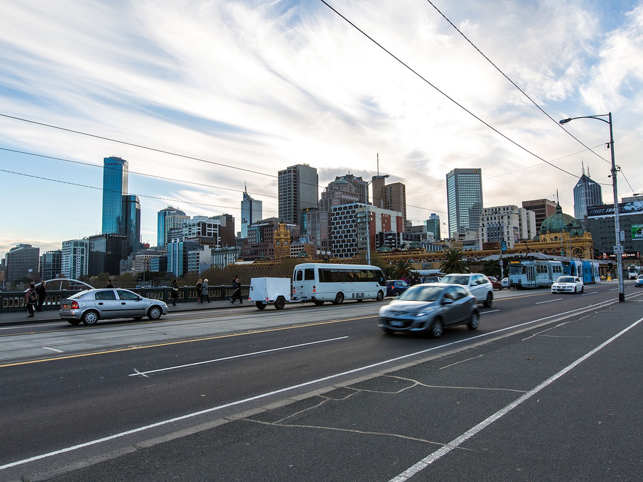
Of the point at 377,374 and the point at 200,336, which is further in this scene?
the point at 200,336

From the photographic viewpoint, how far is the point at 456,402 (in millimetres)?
6342

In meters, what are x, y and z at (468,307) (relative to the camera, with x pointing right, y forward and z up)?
(4.62, 14.17, -2.09)

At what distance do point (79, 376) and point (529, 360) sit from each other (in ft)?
28.8

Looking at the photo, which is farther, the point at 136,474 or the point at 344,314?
the point at 344,314

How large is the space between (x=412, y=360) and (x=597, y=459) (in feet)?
16.6

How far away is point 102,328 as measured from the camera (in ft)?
55.1

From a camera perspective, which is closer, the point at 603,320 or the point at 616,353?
the point at 616,353

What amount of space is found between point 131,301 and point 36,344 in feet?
23.6

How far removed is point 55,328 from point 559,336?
17.2 m

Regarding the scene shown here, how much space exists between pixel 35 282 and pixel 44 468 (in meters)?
30.9

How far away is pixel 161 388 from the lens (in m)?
7.36

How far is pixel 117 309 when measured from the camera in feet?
62.9

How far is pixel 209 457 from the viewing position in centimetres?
459

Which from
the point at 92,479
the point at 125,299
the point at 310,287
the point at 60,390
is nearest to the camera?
the point at 92,479

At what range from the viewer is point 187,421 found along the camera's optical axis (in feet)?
18.8

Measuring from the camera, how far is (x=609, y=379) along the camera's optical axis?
25.0 feet

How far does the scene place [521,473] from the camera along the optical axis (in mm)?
4123

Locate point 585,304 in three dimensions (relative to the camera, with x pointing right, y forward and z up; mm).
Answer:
(14496, 24633, -3503)

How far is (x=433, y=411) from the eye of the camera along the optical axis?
595 cm

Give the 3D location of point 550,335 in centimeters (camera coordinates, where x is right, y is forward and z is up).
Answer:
(654, 1284, -270)

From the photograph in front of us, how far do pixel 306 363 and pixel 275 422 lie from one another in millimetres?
3671

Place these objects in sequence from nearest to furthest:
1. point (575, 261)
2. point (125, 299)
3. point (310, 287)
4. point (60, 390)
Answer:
point (60, 390)
point (125, 299)
point (310, 287)
point (575, 261)
